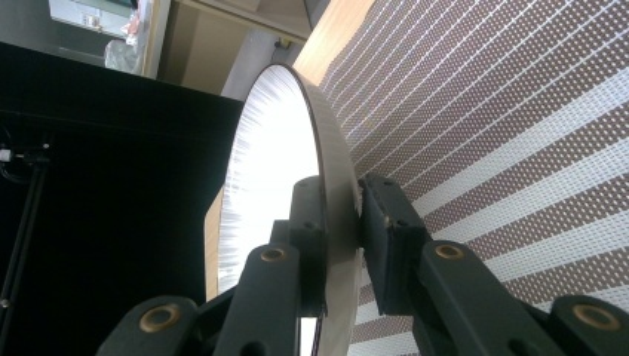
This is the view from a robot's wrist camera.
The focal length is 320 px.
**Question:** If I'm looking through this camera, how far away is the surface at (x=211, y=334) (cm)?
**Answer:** Roughly 6.2 centimeters.

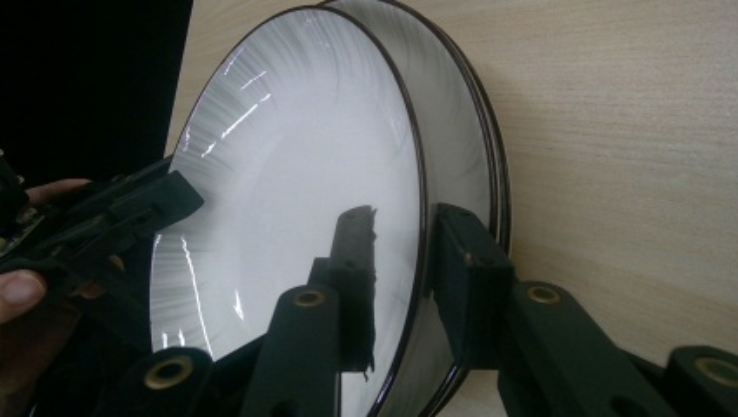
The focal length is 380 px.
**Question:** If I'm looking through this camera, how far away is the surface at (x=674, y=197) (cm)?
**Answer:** Roughly 10.1 centimeters.

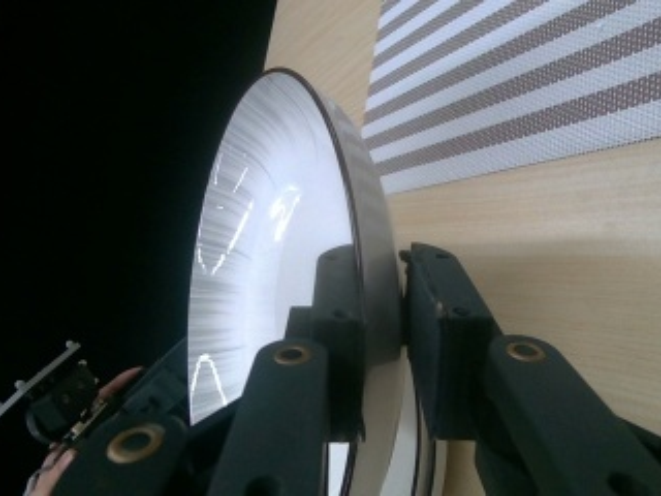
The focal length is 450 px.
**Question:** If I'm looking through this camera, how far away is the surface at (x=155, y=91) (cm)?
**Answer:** Roughly 121.7 centimeters.

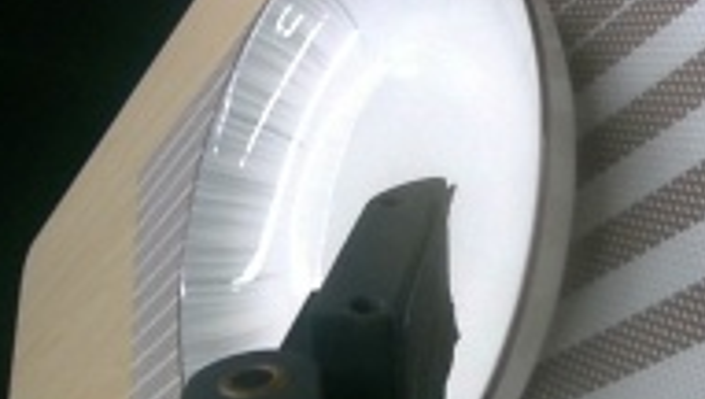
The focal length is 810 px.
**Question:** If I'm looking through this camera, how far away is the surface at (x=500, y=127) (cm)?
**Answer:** Roughly 20.2 centimeters.

